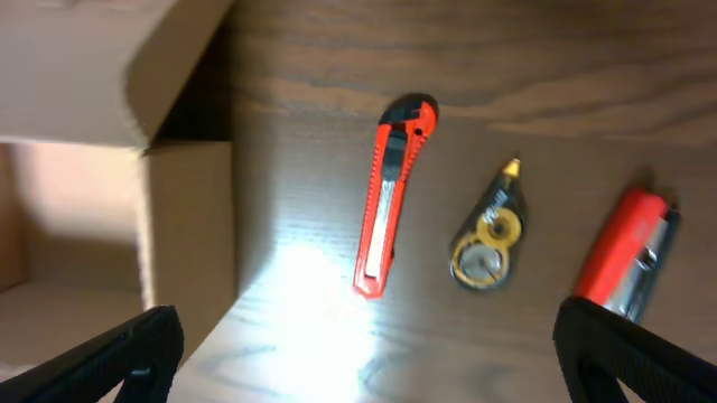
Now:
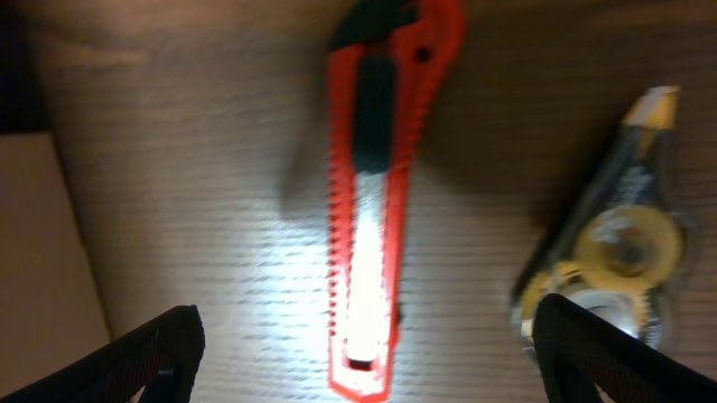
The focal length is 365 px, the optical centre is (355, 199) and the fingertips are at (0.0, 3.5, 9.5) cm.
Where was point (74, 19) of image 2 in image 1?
[256, 90]
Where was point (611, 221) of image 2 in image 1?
[491, 214]
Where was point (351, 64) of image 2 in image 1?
[386, 131]
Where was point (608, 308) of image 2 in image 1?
[490, 255]
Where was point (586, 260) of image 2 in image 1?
[481, 231]
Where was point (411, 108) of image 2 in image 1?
[410, 153]
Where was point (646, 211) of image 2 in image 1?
[506, 210]
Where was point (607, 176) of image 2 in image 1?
[492, 194]
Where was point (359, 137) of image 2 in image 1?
[386, 163]
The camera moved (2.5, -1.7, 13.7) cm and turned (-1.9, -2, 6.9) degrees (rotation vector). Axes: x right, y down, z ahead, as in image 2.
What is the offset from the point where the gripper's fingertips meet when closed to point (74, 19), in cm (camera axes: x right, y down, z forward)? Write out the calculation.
In image 1: (256, 90)
Lens distortion: small
Without the rotation = (256, 90) rotated by (1.9, 2, -6.9) degrees = (256, 90)
Parallax in x = 256 - 74 = 182 px
Pixels from centre = 256 - 355 = -99 px
Depth = (focal length · move right - pixels from centre · move ahead) / parallax = (365 · 2.5 - (-99) · 13.7) / 182 = (912.5 - (-1356.3)) / 182 = 2268.8 / 182 = 12.5 cm
Right of the camera ≈ -9.7 cm
Down from the camera ≈ -6.3 cm
Offset = (right, down, depth) - fingertips = (-9.7, -6.3, 12.5) - (0.0, 3.5, 9.5) = (-9.7, -9.8, 3.0) cm
Would the fingertips close on that exact spot? no
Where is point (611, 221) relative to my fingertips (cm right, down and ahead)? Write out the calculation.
In image 1: (491, 214)
Lens distortion: small
Without the rotation = (491, 214) rotated by (1.9, 2, -6.9) degrees = (506, 185)
Parallax in x = 506 - 611 = -105 px
Pixels from centre = 506 - 355 = 151 px
Depth = (focal length · move right - pixels from centre · move ahead) / parallax = (365 · 2.5 - 151 · 13.7) / (-105) = (912.5 - 2068.7) / (-105) = -1156.2 / (-105) = 11.0 cm
Right of the camera = (x - centre x) · depth / focal length = (611 - 355) · 11.0 / 365 = 7.7 cm
Down from the camera = (y - centre y) · depth / focal length = (221 - 199) · 11.0 / 365 = 0.7 cm
Offset = (right, down, depth) - fingertips = (7.7, 0.7, 11.0) - (0.0, 3.5, 9.5) = (7.7, -2.8, 1.5) cm
Would the fingertips close on that exact spot? no
